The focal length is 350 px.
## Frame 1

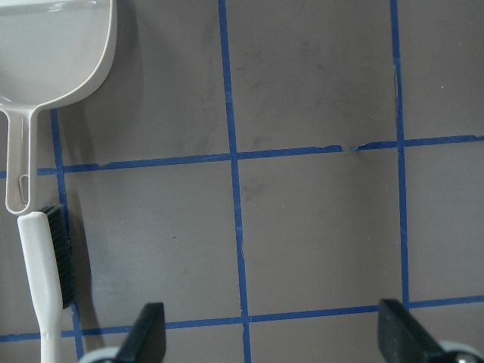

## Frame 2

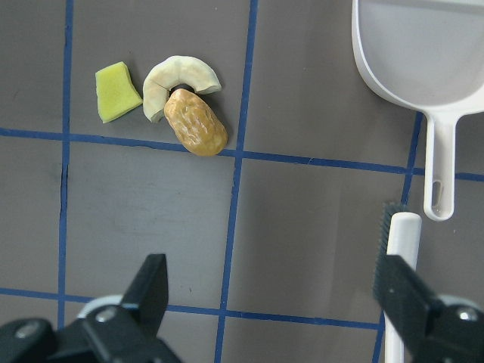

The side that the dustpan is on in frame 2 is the right.
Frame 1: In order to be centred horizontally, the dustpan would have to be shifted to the right.
